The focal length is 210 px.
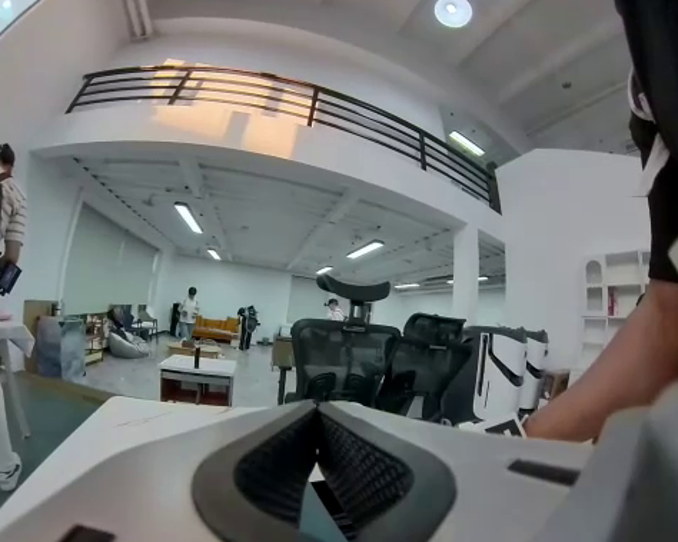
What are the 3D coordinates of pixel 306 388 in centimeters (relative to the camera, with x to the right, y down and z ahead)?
(-15.3, 57.8, 95.6)

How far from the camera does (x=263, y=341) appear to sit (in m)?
5.12

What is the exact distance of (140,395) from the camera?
1816mm

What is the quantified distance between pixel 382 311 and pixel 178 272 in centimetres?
534.8

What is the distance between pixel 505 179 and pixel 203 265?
643.8 centimetres

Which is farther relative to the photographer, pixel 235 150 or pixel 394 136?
pixel 394 136

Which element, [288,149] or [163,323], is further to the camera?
[163,323]

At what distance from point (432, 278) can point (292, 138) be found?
4302mm

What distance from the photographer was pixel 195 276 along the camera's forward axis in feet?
15.29

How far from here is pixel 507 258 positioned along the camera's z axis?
116.08 inches

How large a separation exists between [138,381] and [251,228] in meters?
3.47

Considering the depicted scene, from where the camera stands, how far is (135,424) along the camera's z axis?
0.28 m

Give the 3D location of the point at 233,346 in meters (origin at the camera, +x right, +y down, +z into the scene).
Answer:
(-2.597, 1.848, 4.730)

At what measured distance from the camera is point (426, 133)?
2.89 meters

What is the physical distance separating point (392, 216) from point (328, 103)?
1.80 meters

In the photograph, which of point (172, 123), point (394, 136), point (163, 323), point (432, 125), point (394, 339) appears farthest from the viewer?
point (163, 323)

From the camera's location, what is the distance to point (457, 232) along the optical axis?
2852 millimetres

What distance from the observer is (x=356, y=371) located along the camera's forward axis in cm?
100.4

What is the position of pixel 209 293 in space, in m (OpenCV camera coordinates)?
(-3.184, 0.508, 4.746)

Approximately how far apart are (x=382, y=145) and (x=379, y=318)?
414.5 cm

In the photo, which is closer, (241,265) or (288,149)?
(288,149)

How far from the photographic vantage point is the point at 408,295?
5596 millimetres

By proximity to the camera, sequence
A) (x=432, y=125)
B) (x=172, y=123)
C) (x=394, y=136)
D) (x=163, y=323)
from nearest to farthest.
(x=172, y=123), (x=394, y=136), (x=432, y=125), (x=163, y=323)
